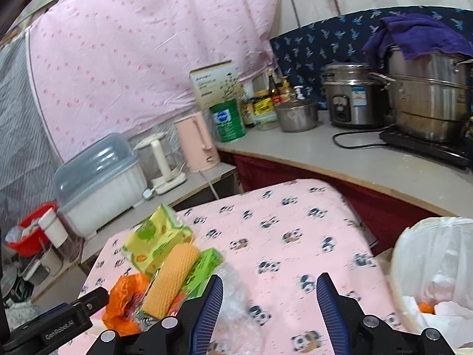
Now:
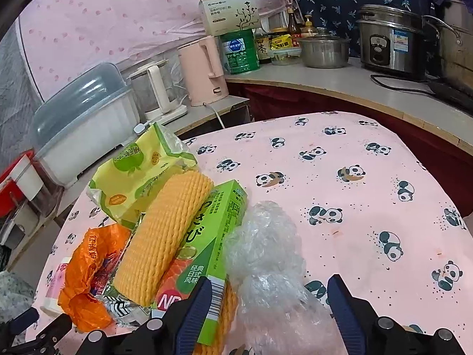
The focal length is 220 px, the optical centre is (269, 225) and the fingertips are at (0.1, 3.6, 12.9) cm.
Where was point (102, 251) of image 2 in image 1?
[131, 290]
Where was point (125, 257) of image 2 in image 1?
[149, 293]
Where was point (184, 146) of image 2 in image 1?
[183, 220]
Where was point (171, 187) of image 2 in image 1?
[175, 253]
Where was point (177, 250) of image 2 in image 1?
[180, 289]
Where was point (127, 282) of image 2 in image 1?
[151, 307]
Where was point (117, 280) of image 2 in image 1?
[145, 306]
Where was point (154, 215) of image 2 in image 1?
[166, 269]
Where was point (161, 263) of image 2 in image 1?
[171, 296]
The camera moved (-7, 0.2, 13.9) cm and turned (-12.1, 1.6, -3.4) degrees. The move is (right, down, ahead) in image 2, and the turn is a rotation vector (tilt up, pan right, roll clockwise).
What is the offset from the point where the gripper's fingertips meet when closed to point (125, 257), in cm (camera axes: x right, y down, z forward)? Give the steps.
In image 1: (149, 293)
Lens distortion: too large to triangulate
Depth ≈ 17.1 cm
Right of the camera ≈ -13.4 cm
Down from the camera ≈ 2.9 cm
From the fingertips = (right, down, depth) - fingertips = (-13.4, 2.9, 17.1) - (0.1, 3.6, 12.9) = (-13.5, -0.7, 4.2) cm
Would closing now pinch that exact spot? no
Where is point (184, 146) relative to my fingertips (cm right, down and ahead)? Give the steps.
In image 1: (183, 220)
Lens distortion: too large to triangulate
Depth ≈ 28.5 cm
Right of the camera ≈ -12.2 cm
Down from the camera ≈ -11.4 cm
From the fingertips = (right, down, depth) - fingertips = (-12.2, -11.4, 28.5) - (0.1, 3.6, 12.9) = (-12.3, -15.0, 15.6) cm
Would closing now pinch that exact spot? no
